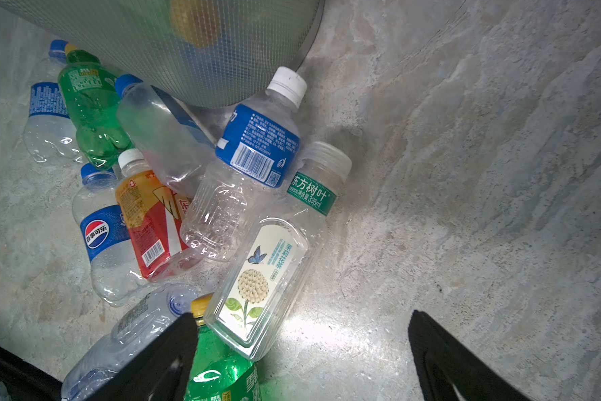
For the fingers to line up with the green-labelled bottle near column 87, row 82, the hand should shift 23.3 cm to the left.
In the pointing direction, the distance still to close between the jaws and the green-labelled bottle near column 87, row 82 is 21.6 cm.
From the hand camera's perspective, the green-labelled bottle near column 87, row 82 is offset from the gripper centerline by 7.9 cm up.
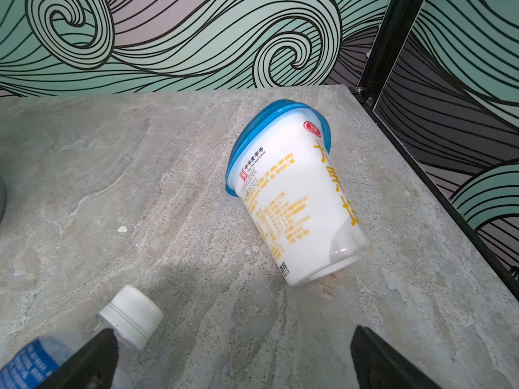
For the fingers to line up with the blue cap near column 281, row 106, the hand should shift 3.7 cm to the right.
In the pointing direction, the distance still to close between the jaws and the blue cap near column 281, row 106 is 12.0 cm.
From the hand camera's perspective, the blue cap near column 281, row 106 is offset from the gripper centerline by 7.1 cm up.
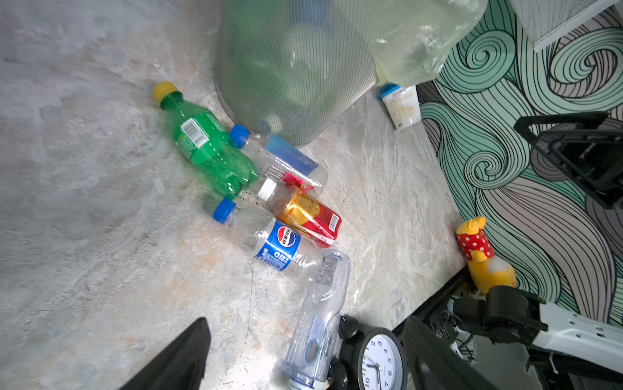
For the fingers to line up with the blue cap near column 225, row 206, the hand should shift 10.0 cm to the left.
In the pointing direction, the distance still to close between the jaws and the blue cap near column 225, row 206 is 18.5 cm.
From the hand camera's perspective, the green bottle near column 204, row 142 is offset from the gripper centerline by 2.7 cm up.
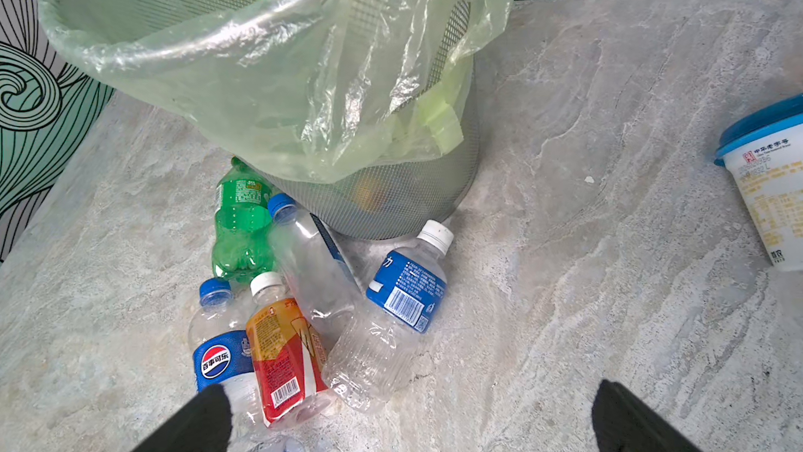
For the fingers to line up with the white blue-lidded tub near column 796, row 154, the hand should shift 28.5 cm to the right.
In the pointing direction, the distance still to close between the jaws and the white blue-lidded tub near column 796, row 154 is 18.7 cm.
